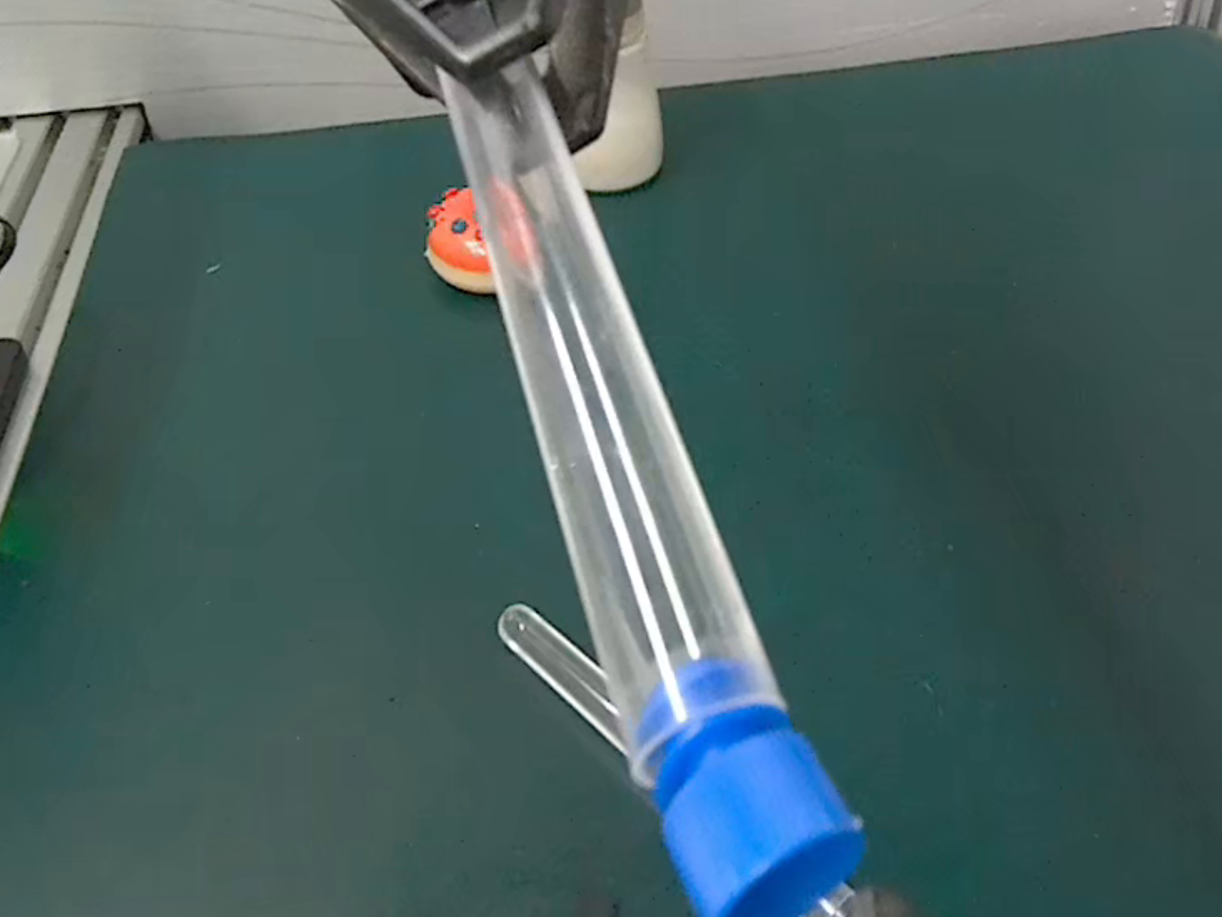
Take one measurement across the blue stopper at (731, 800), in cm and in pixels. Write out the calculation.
Actual size ~ 1.5 cm
Edges: (664, 842), (812, 750)
Size in pixels = sqrt((812 - 664)**2 + (842 - 750)**2) = 174 px
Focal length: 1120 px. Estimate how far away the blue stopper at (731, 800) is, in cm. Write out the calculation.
Distance = focal length * actual size / size in pixels = 1120 * 1.5 / 174 = 9.7 cm
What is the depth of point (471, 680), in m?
0.393
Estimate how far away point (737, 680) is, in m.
0.103
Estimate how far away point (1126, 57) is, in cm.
81.1
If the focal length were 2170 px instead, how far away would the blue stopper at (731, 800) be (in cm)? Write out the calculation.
Distance = focal length * actual size / size in pixels = 2170 * 1.5 / 174 = 18.7 cm
